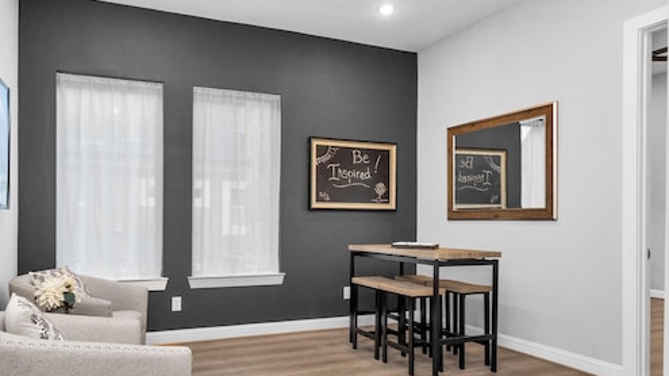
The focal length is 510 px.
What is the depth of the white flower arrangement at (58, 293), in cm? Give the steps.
Edges: (33, 293), (84, 293)
Physical span ~ 27.6 cm
Apparent span = 84 - 33 = 51 px
Distance from the camera = focal length * physical span / apparent span = 510 * 27.6 / 51 = 276.0 cm
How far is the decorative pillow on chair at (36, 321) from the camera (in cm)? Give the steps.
Edges: (4, 323), (62, 336)
Physical span ~ 23.0 cm
Apparent span = sqrt((62 - 4)**2 + (336 - 323)**2) = 59 px
Distance from the camera = focal length * physical span / apparent span = 510 * 23.0 / 59 = 198.8 cm
